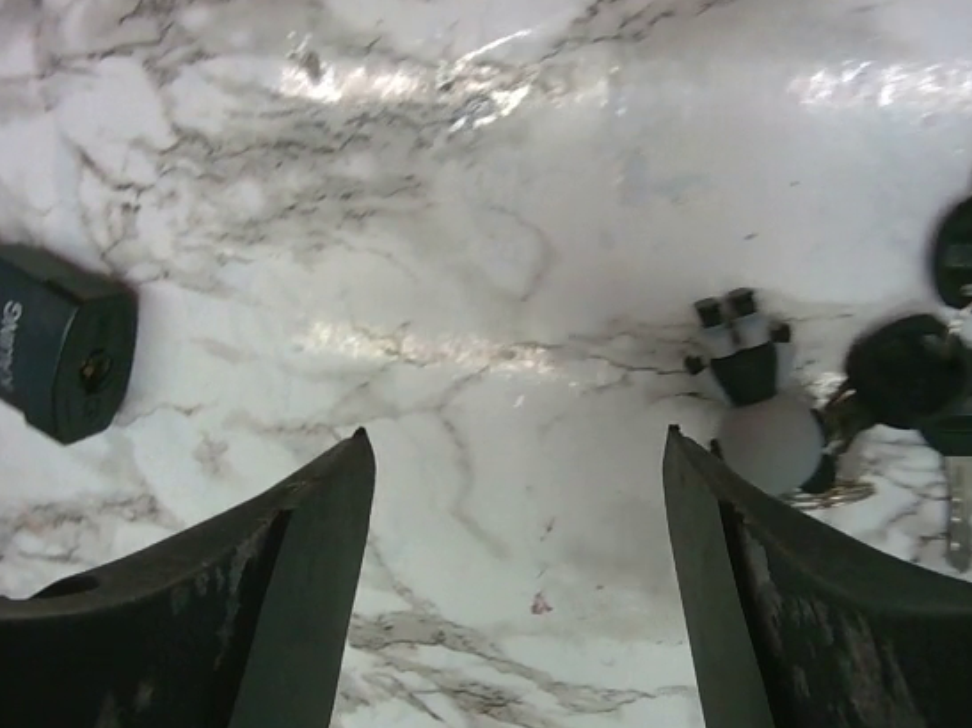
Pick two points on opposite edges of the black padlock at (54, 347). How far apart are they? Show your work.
Actual size ≈ 6.1 cm
Edge pixels: (54, 256), (54, 437)
Size in pixels = 437 - 256 = 181 px
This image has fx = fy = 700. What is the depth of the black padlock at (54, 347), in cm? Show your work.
Distance = focal length · actual size / size in pixels = 700 · 6.1 / 181 = 23.6 cm
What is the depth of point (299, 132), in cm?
20.7
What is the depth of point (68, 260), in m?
0.243
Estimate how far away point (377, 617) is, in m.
0.254
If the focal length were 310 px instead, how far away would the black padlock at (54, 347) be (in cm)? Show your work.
Distance = focal length · actual size / size in pixels = 310 · 6.1 / 181 = 10.4 cm
